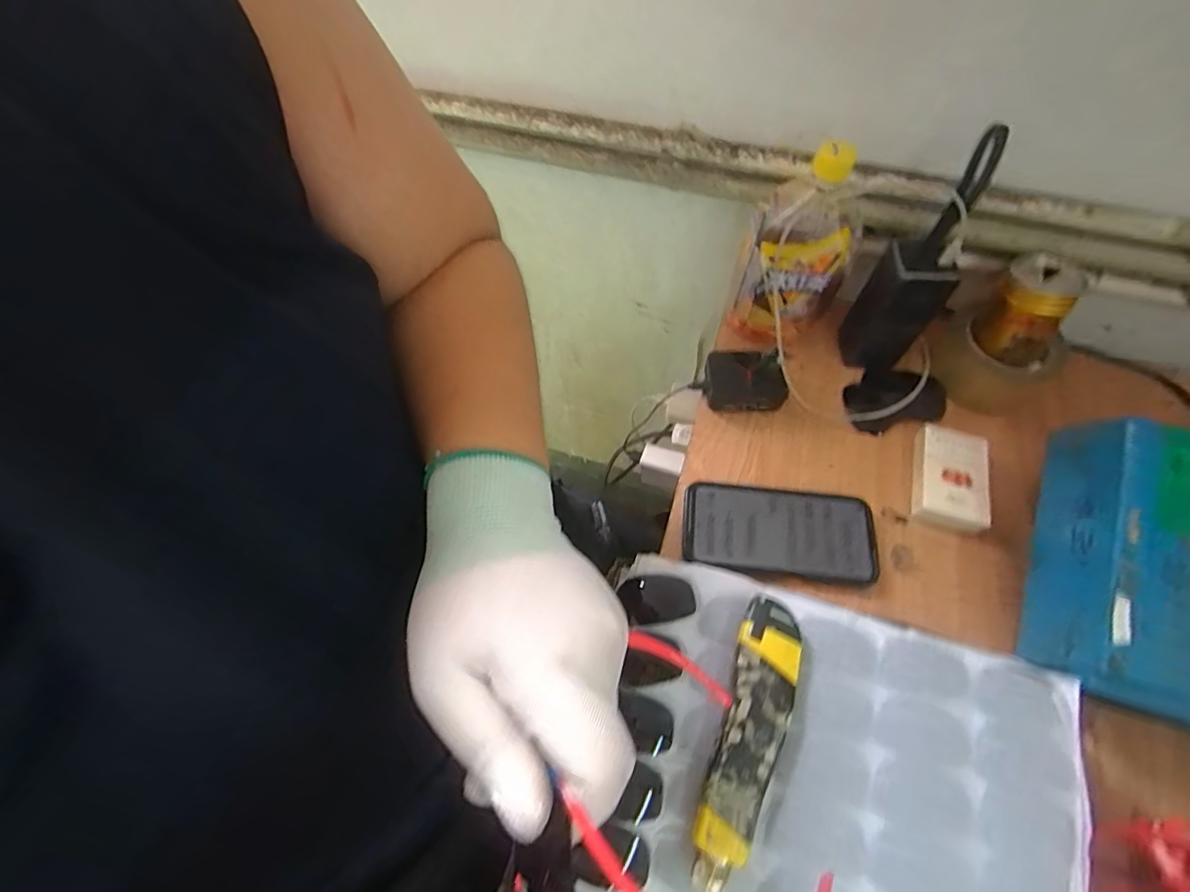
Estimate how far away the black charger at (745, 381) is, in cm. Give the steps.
Edge pixels: (703, 382), (787, 382)
Physical size parallel to the image plane ~ 8.3 cm
Size in pixels = 787 - 703 = 84 px
Focal length ~ 540 px
Depth = focal length * physical size / size in pixels = 540 * 8.3 / 84 = 53.4 cm
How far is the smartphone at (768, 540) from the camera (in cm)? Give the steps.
Edge pixels: (681, 523), (876, 544)
Physical size parallel to the image plane ~ 17.3 cm
Size in pixels = sqrt((876 - 681)**2 + (544 - 523)**2) = 196 px
Depth = focal length * physical size / size in pixels = 540 * 17.3 / 196 = 47.7 cm
